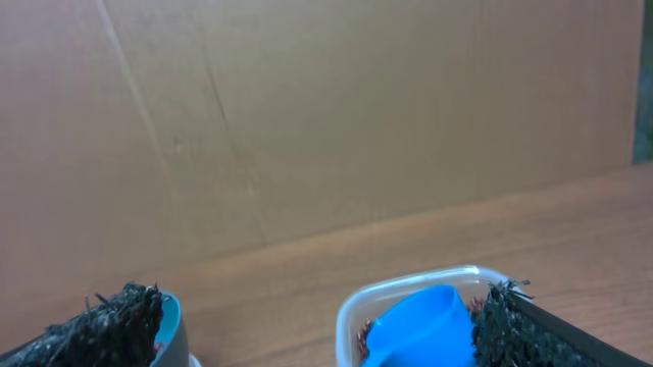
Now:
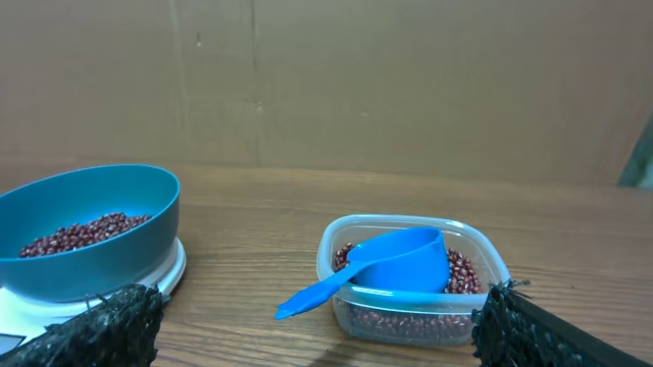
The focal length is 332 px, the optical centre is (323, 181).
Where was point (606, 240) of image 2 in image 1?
[642, 232]
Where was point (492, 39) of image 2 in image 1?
[452, 64]
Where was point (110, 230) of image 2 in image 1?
out of view
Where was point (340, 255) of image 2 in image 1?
[361, 338]
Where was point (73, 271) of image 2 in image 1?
out of view
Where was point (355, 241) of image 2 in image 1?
[374, 315]
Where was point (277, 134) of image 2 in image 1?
[273, 210]
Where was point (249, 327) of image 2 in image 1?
out of view
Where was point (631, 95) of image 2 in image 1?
[608, 76]
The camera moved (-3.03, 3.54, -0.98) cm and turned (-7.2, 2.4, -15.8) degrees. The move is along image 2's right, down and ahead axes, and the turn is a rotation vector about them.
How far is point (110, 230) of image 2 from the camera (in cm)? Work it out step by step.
In image 1: out of view, so can't triangulate
Depth ≈ 34.2 cm
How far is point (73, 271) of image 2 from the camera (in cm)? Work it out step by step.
In image 1: out of view, so can't triangulate
Depth ≈ 24.8 cm
